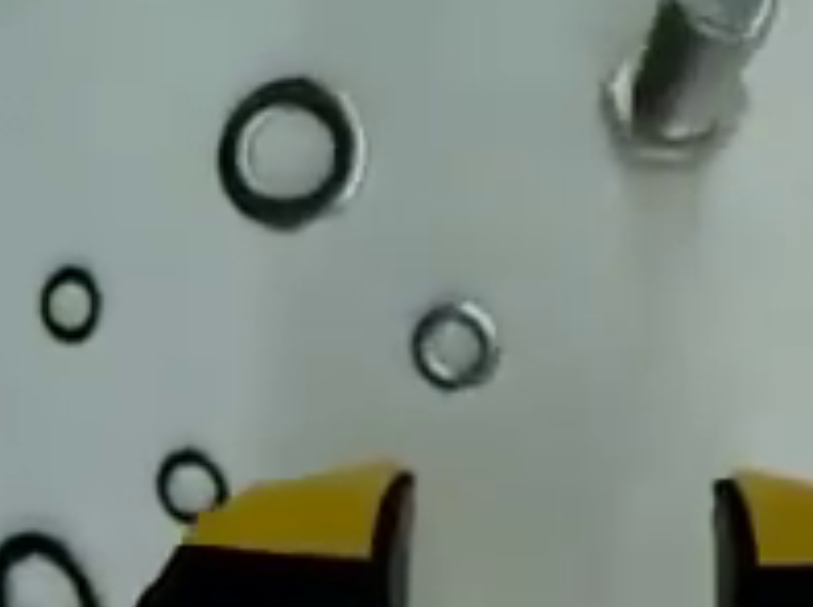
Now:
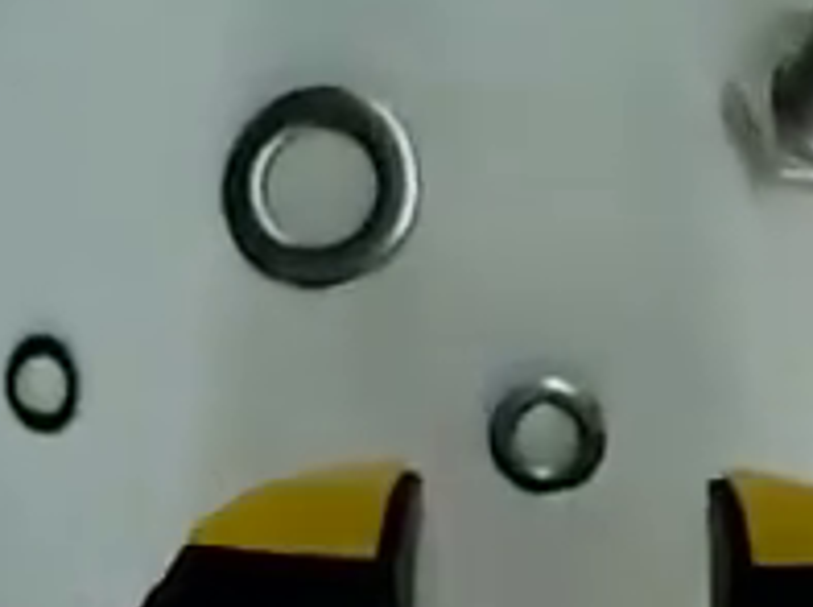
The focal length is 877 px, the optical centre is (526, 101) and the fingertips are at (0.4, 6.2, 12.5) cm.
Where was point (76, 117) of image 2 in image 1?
[101, 96]
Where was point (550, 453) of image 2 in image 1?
[456, 358]
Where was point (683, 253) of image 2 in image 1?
[563, 211]
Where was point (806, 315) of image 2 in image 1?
[656, 263]
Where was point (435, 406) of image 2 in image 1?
[374, 327]
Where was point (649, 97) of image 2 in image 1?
[546, 89]
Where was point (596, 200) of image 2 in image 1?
[499, 168]
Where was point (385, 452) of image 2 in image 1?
[361, 415]
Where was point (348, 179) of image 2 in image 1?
[314, 148]
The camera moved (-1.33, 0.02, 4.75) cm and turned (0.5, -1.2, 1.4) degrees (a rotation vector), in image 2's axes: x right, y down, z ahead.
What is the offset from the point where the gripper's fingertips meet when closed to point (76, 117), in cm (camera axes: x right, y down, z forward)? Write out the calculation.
Same point in image 1: (101, 96)
Lens distortion: significant, but it mostly cancels in the depth
Without the rotation = (101, 96) rotated by (-0.5, 1.2, -1.4) degrees = (124, 114)
Disparity in x = 124 − 76 = 48 px
Pixels from centre = 124 − 526 = -402 px
Depth = (focal length × move right − pixels from centre × move ahead) / disparity = (877 × (-1.33) − (-402) × 4.75) / 48 = (-1166.41 − (-1909.5)) / 48 = 743.09 / 48 = 15.5 cm
Right of the camera ≈ -8.8 cm
Down from the camera ≈ 0.3 cm
Offset = (right, down, depth) − fingertips = (-8.8, 0.3, 15.5) − (0.4, 6.2, 12.5) = (-9.2, -5.9, 3.0) cm
Would the fingertips close on that exact spot? no
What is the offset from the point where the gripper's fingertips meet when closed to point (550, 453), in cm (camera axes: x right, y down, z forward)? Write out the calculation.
Same point in image 1: (456, 358)
Lens distortion: too large to triangulate
Estimated depth ≈ 13.5 cm
Right of the camera ≈ 0.4 cm
Down from the camera ≈ 5.7 cm
Offset = (right, down, depth) − fingertips = (0.4, 5.7, 13.5) − (0.4, 6.2, 12.5) = (0.0, -0.5, 1.0) cm
Would the fingertips close on that exact spot? maybe
